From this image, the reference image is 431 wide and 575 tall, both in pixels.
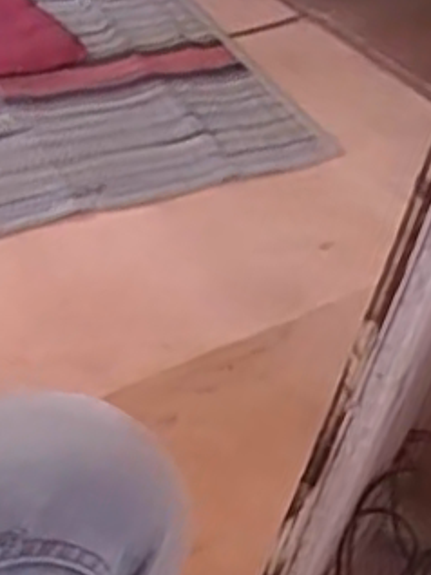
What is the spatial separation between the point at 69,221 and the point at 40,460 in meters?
0.56

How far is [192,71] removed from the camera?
1220 mm

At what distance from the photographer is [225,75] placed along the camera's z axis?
48.53 inches

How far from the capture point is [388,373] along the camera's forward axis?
1.291 ft

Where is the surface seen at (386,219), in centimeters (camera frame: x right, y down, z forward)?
(17.5, -7.0, 106.6)

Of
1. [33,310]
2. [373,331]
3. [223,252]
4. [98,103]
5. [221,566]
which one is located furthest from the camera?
[98,103]

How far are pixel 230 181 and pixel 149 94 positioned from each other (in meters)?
0.18

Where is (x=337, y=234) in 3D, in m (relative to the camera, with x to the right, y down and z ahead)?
(0.122, -0.054, 1.042)

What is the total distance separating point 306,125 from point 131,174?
0.23 meters

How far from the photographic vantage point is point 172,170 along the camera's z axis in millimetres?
1088

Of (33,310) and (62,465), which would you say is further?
(33,310)

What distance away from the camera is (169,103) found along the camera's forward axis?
117.0 centimetres

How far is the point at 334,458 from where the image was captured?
430 millimetres

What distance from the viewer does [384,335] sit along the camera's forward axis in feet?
1.24

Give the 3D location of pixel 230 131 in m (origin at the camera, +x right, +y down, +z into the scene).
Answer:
(0.017, -0.176, 1.142)

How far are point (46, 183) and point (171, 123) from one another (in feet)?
0.64

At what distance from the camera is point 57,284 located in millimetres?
931

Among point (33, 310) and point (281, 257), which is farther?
point (281, 257)

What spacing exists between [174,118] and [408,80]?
12.81 inches

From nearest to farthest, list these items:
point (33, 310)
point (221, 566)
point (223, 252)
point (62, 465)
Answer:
point (62, 465), point (221, 566), point (33, 310), point (223, 252)

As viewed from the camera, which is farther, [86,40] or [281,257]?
[86,40]

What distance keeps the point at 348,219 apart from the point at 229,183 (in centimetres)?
12.8

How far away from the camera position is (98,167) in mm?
1052
